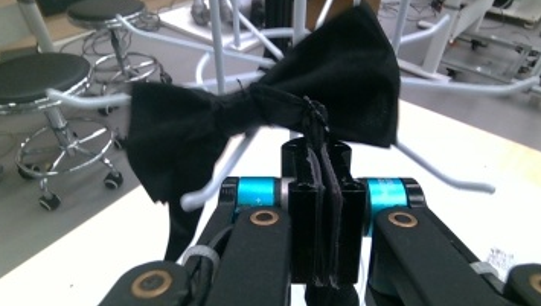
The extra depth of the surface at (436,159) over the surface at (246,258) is 378 millimeters.
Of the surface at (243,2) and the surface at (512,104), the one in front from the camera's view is the surface at (512,104).
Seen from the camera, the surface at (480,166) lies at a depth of 429 millimeters.
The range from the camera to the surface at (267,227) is 70 millimeters.
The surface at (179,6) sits 2640 millimeters from the camera.
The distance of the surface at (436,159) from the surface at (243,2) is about 2013 millimeters.
